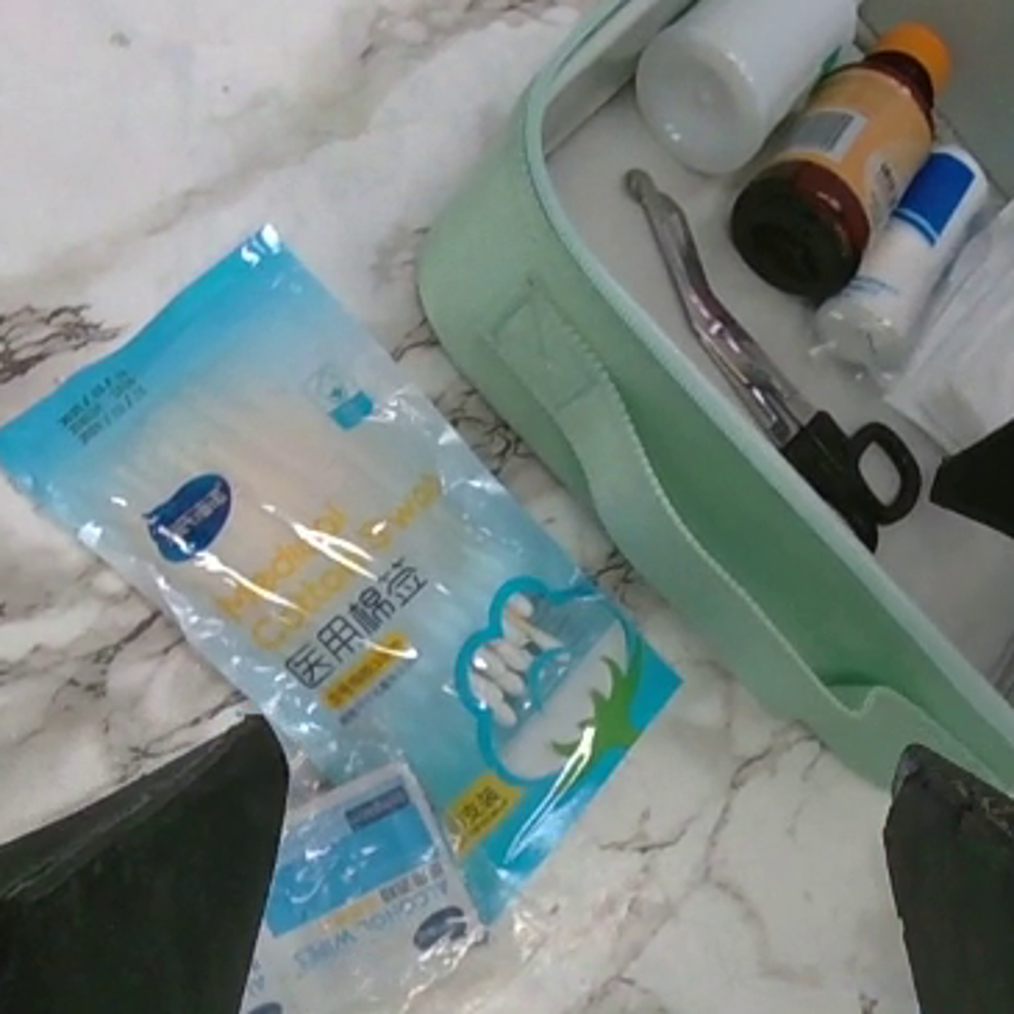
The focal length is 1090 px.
How far does the camera sit from the brown bottle at (815, 204), in centimeters? Digits only.
Answer: 33
How much distance separates the camera from the white bottle at (865, 326), in centimeters? Digits only.
Answer: 35
How wide does the brown bottle at (815, 204) measure, in centimeters? Digits only.
Answer: 4
What is the length of the brown bottle at (815, 204) at its widest or tallest, whichever is longer, in centimeters? Digits only.
Answer: 10
